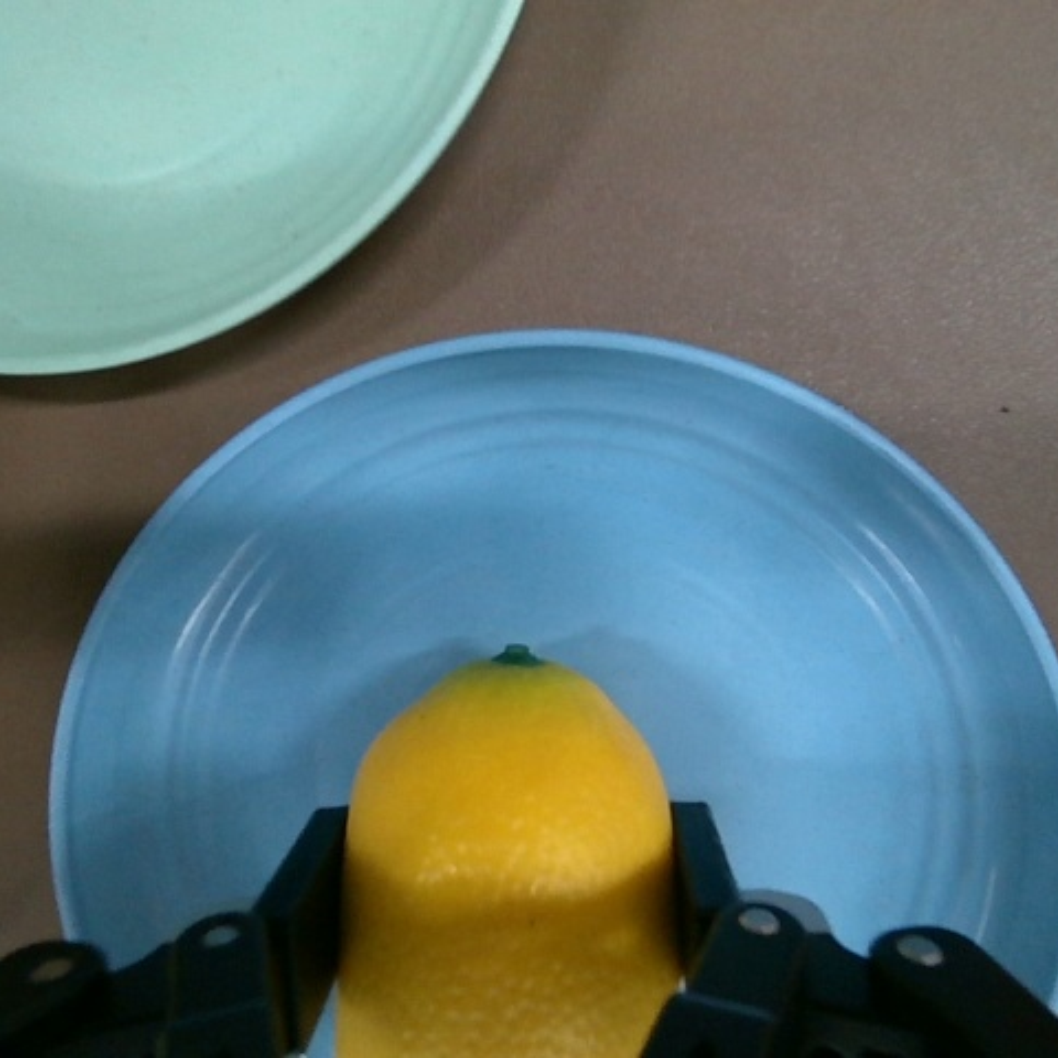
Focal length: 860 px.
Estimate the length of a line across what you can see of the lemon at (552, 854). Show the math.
Physical size ≈ 5.2 cm
Opposite edges: (344, 854), (673, 854)
Apparent size = 673 - 344 = 329 px
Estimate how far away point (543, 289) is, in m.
0.170
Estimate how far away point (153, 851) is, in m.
0.172
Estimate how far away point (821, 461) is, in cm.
16.3
